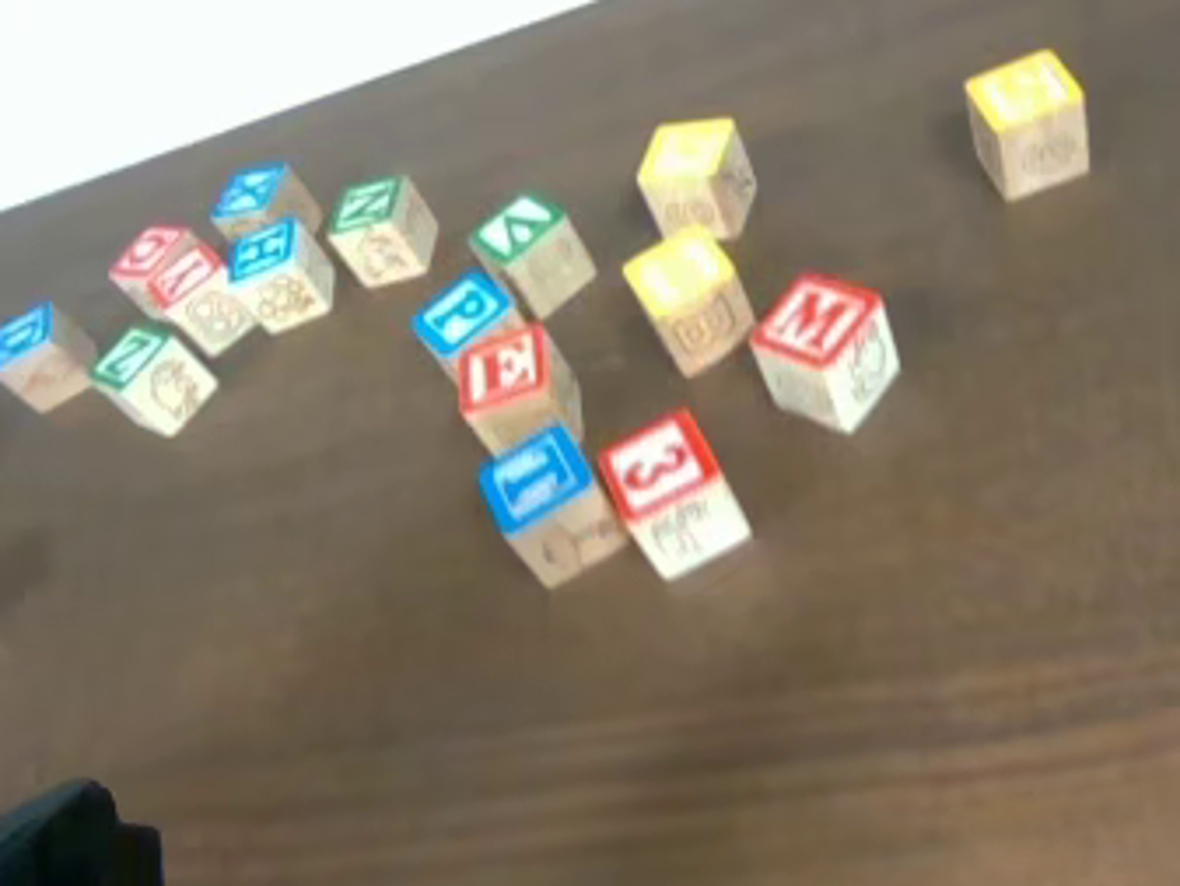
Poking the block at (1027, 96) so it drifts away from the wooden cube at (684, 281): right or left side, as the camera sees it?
left
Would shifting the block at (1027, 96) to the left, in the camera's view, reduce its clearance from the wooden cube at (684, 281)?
yes
